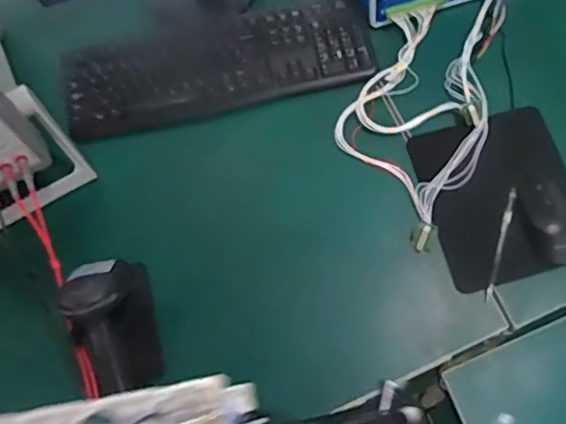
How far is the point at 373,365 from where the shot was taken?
0.716 metres

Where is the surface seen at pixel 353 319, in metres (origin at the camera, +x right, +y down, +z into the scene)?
(0.092, 0.139, 0.745)

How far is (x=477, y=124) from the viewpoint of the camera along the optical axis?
2.567ft

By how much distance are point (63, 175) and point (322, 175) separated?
334 millimetres

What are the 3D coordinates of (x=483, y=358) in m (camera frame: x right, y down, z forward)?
(0.266, 0.196, 0.741)

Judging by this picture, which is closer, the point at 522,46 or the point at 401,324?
the point at 401,324

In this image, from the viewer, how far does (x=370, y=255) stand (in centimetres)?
76.5

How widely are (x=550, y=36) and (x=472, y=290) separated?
468 mm

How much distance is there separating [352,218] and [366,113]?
0.150m

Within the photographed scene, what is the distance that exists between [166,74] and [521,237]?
1.797 feet

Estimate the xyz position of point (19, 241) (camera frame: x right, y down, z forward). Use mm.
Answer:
(-328, 39, 805)

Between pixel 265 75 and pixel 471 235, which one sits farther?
pixel 265 75

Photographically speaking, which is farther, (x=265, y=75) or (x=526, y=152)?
(x=265, y=75)

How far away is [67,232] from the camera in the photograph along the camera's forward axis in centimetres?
82.5

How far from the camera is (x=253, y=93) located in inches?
33.34

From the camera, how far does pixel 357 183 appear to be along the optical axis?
0.794 m

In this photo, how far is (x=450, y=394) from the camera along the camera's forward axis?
0.741m

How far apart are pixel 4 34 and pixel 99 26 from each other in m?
0.141

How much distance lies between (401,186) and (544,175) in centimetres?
19.4

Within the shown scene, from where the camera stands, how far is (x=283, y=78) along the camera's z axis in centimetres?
84.2

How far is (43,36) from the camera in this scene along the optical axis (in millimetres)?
978
